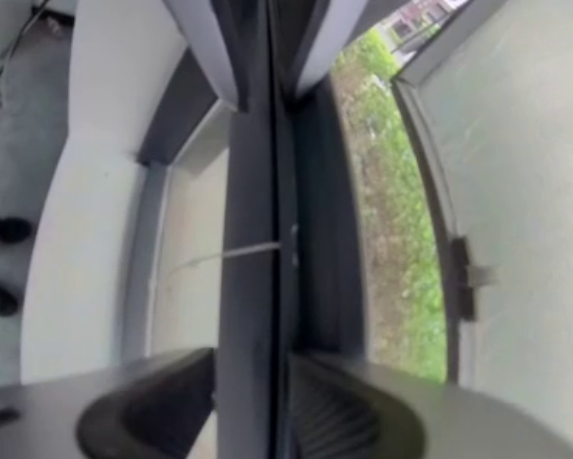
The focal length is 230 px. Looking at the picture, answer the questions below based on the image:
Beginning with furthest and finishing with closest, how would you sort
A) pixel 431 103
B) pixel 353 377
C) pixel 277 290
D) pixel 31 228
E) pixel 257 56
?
1. pixel 31 228
2. pixel 431 103
3. pixel 257 56
4. pixel 277 290
5. pixel 353 377

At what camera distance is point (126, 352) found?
1.789ft

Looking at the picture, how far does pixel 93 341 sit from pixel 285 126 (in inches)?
30.04

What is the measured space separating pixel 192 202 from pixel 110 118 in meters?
0.386

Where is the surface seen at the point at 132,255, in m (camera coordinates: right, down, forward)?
(-0.487, 0.081, 0.639)

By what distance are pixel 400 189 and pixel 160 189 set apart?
131.2 centimetres

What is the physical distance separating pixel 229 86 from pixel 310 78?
0.047 meters

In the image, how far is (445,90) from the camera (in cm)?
36.7

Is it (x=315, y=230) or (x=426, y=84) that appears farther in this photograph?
(x=426, y=84)

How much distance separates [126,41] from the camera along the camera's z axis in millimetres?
340

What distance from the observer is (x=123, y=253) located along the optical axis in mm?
622

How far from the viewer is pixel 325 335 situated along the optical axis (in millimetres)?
106

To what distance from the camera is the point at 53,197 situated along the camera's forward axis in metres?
0.492

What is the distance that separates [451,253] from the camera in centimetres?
31.1

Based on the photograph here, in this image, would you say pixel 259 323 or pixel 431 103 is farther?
pixel 431 103

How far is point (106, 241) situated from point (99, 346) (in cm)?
32.5

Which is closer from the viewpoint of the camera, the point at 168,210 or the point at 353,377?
the point at 353,377

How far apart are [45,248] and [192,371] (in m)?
0.747

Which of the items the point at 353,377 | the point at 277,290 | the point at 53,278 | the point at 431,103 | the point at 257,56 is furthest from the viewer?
the point at 53,278

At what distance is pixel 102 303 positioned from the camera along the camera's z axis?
1.779 feet

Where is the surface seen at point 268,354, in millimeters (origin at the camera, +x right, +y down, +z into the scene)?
(-7, 61, 105)

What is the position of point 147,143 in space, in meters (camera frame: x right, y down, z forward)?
(-0.438, -0.283, 0.645)

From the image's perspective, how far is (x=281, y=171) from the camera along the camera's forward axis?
0.127m
